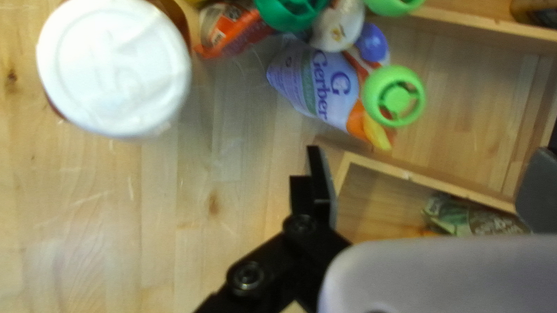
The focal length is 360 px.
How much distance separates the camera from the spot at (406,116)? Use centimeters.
Roughly 19 cm from the viewpoint.
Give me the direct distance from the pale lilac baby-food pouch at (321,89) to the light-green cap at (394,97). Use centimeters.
The distance is about 6 cm.
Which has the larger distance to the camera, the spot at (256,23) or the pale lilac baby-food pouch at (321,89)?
the pale lilac baby-food pouch at (321,89)
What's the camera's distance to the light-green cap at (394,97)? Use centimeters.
I'd say 18 cm.
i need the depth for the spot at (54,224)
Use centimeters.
Approximately 27 cm.
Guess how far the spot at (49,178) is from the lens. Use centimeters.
Depth: 26 cm.
